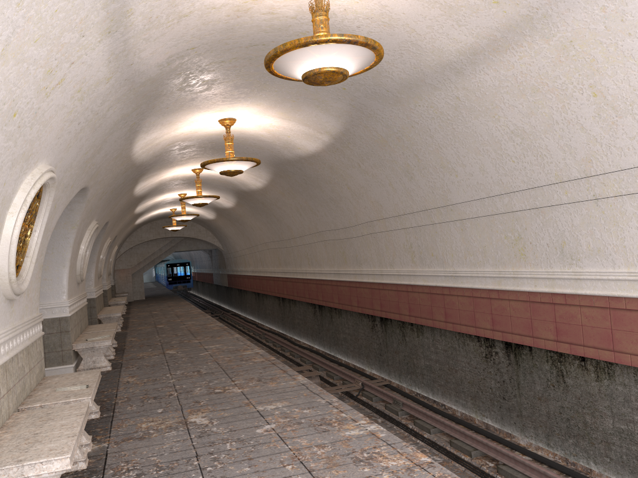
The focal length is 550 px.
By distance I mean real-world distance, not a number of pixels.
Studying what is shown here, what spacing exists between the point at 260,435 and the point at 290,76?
3.27 metres

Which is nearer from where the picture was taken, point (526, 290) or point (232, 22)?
point (232, 22)

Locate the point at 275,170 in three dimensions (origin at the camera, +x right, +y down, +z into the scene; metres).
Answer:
(-0.98, -1.55, 12.56)

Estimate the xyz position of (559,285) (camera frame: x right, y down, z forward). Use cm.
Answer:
(270, 53, 620)

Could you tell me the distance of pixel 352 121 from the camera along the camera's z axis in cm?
822

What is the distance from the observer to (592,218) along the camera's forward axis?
5.62 m

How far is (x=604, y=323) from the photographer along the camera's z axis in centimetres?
566

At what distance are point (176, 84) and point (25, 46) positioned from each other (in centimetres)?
355

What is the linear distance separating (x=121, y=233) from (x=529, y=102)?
17.5 meters

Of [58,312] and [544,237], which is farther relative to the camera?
[58,312]

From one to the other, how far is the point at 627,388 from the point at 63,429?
5.22m

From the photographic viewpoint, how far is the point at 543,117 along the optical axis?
18.2 ft

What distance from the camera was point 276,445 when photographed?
4.83 m

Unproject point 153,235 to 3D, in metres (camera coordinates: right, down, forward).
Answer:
(-8.16, -0.17, 27.26)

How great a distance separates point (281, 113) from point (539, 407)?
565 centimetres

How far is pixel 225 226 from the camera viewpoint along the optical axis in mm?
23764

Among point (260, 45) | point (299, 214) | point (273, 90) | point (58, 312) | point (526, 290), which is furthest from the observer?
point (299, 214)

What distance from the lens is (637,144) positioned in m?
4.84

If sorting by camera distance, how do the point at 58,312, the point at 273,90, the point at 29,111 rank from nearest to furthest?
1. the point at 29,111
2. the point at 273,90
3. the point at 58,312

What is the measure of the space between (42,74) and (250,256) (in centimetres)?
1895

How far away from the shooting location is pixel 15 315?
513cm

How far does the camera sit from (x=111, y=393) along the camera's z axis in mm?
7474

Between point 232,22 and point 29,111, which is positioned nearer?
point 29,111
